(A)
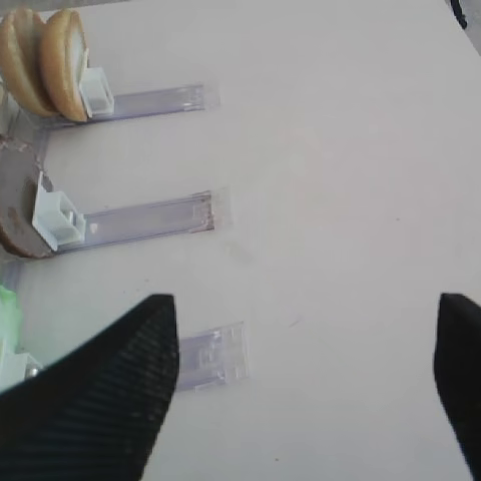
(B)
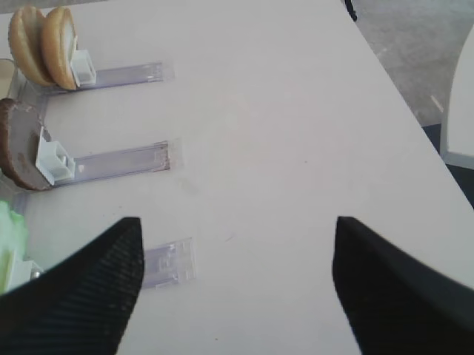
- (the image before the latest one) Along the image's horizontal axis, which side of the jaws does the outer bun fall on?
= left
